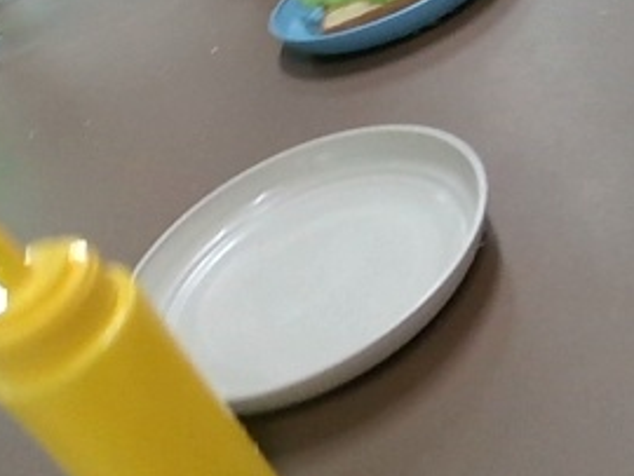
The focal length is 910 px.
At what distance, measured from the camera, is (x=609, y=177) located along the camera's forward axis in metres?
0.419

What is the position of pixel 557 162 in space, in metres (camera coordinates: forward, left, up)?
(0.445, -0.119, 0.037)

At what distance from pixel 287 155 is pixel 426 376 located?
19.3 cm

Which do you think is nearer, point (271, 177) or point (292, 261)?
point (292, 261)

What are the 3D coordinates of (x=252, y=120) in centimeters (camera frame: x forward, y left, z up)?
(65.0, 4.6, 8.4)

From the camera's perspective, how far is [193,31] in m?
0.886

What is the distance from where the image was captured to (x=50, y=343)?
0.223 metres

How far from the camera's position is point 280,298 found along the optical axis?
0.447m

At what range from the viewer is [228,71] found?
2.468ft

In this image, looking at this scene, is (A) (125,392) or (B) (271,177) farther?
(B) (271,177)

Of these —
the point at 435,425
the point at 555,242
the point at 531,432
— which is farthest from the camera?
the point at 555,242

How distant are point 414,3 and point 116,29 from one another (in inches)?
18.51

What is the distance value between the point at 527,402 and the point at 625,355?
4.0cm

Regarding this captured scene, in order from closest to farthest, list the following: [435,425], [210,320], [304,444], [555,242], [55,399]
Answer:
[55,399]
[435,425]
[304,444]
[555,242]
[210,320]

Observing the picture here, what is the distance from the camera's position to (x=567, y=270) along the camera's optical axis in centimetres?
38.1

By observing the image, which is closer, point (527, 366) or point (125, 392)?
point (125, 392)

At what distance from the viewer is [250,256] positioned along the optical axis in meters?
0.488

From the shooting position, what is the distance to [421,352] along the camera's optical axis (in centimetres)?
37.9

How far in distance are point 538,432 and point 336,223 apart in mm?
187

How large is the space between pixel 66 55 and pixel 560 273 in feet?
2.528

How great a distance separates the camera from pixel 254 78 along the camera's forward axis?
2.333 ft

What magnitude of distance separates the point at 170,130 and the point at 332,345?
35.1 cm

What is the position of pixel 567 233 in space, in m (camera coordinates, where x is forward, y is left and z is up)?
(0.401, -0.111, 0.002)
